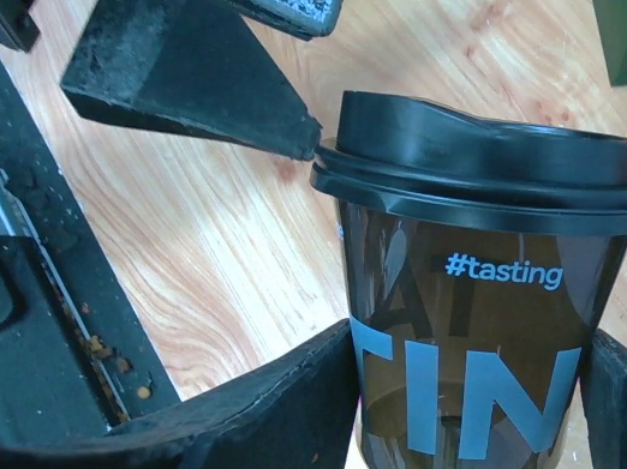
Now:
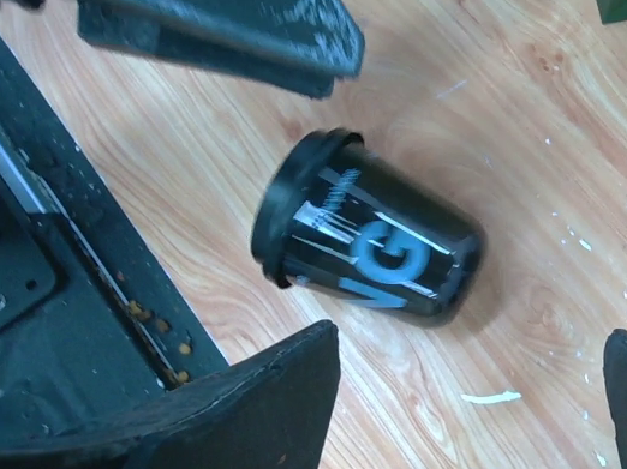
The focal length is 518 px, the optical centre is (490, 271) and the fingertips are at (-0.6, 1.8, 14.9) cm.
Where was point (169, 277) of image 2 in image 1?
[137, 315]
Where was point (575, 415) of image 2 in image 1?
out of view
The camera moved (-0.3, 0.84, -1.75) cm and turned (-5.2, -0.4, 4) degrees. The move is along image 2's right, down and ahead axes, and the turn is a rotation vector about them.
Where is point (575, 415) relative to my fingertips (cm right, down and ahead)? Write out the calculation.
In image 1: out of view, so can't triangulate
Depth ~ 29.8 cm
Right of the camera = (x - centre x) * depth / focal length = (575 - 490) * 29.8 / 518 = 4.9 cm
Down from the camera = (y - centre y) * depth / focal length = (415 - 271) * 29.8 / 518 = 8.3 cm
From the fingertips = (right, down, depth) - fingertips = (4.9, 8.3, 29.8) - (-0.6, 1.8, 14.9) = (5.5, 6.5, 14.9) cm
Is that point where the fingertips would close? no
